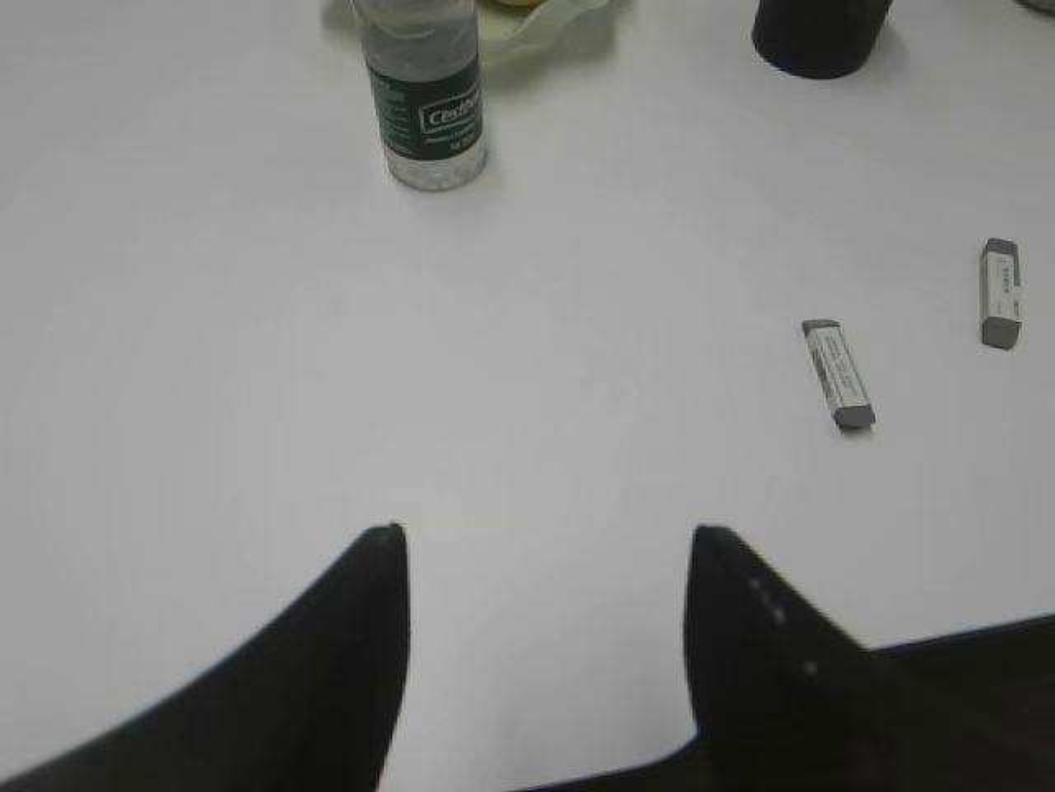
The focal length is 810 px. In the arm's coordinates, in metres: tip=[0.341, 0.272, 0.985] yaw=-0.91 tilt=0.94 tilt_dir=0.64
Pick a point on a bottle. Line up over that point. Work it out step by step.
Bottle: at (419, 42)
Going straight down, the gripper lands at: (520, 781)
Gap right in the picture ≈ -0.052 m
Gap up in the picture ≈ 0.304 m
Picture right, in the arm's axes = (cos(yaw), sin(yaw)) = (cos(-0.91), sin(-0.91)) = (0.614, -0.790)
Picture up, in the arm's axes = (-sin(yaw), cos(yaw)) = (0.790, 0.614)
Move = gap right * picture right + gap up * picture up = -0.052 * (0.614, -0.790) + 0.304 * (0.790, 0.614) = (0.208, 0.228) m
Goal = tip + move = (0.341, 0.272) + (0.208, 0.228) = (0.549, 0.500) m
Distance to move = sqrt(0.208^2 + 0.228^2) = 0.309 m
Lined up already (within 0.02 m)? 0.309 >= 0.02, so no
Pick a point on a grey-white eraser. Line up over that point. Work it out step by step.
Grey-white eraser: at (1001, 271)
Going straight down, the gripper lands at: (520, 781)
Gap right in the picture ≈ 0.248 m
Gap up in the picture ≈ 0.239 m
Picture right, in the arm's axes = (cos(yaw), sin(yaw)) = (cos(-0.91), sin(-0.91)) = (0.614, -0.790)
Picture up, in the arm's axes = (-sin(yaw), cos(yaw)) = (0.790, 0.614)
Move = gap right * picture right + gap up * picture up = 0.248 * (0.614, -0.790) + 0.239 * (0.790, 0.614) = (0.341, -0.049) m
Goal = tip + move = (0.341, 0.272) + (0.341, -0.049) = (0.682, 0.223) m
Distance to move = sqrt(0.341^2 + (-0.049)^2) = 0.345 m
Lined up already (within 0.02 m)? 0.345 >= 0.02, so no
